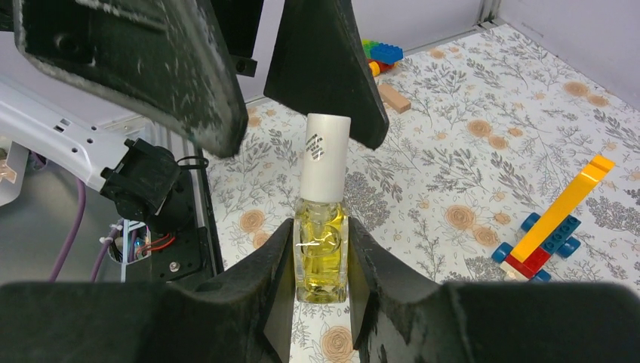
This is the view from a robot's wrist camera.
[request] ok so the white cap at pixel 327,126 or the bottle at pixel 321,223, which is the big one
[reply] bottle
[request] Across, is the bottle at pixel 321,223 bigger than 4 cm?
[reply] No.
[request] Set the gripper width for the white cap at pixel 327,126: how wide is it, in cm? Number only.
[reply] 1.5
